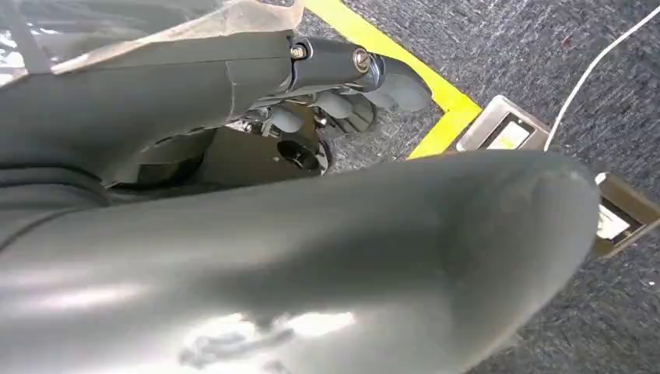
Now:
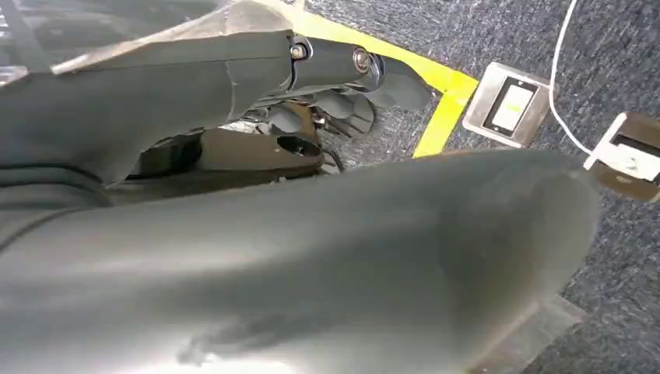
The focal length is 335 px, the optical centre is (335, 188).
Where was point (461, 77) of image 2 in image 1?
[466, 101]
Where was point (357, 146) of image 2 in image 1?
[350, 141]
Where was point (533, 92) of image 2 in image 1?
[529, 133]
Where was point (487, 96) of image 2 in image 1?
[486, 125]
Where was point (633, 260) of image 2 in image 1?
[575, 303]
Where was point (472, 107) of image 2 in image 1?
[469, 133]
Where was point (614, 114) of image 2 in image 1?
[595, 172]
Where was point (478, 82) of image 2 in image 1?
[481, 110]
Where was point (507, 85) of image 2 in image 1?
[507, 120]
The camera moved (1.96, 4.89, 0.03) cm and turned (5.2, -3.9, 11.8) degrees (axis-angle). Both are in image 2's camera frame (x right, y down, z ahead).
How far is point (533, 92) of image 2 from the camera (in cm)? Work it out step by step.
Same point in image 1: (529, 133)
Lens distortion: small
Without the rotation = (529, 133) rotated by (-5.2, 3.9, -11.8) degrees = (544, 120)
Parallax in y = 120 − 92 = 28 px
Pixels from centre = 120 − 188 = -68 px
Depth = (focal length × move down − pixels from centre × move ahead) ÷ parallax = (335 × 4.89 − (-68) × 0.03) ÷ 28 = (1638.15 − (-2.04)) ÷ 28 = 1640.19 ÷ 28 = 58.6 cm
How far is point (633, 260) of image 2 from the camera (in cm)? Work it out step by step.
Same point in image 1: (575, 303)
Lens distortion: small
Without the rotation = (575, 303) rotated by (-5.2, 3.9, -11.8) degrees = (643, 286)
Parallax in y = 286 − 260 = 26 px
Pixels from centre = 286 − 188 = 98 px
Depth = (focal length × move down − pixels from centre × move ahead) ÷ parallax = (335 × 4.89 − 98 × 0.03) ÷ 26 = (1638.15 − 2.94) ÷ 26 = 1635.21 ÷ 26 = 62.9 cm
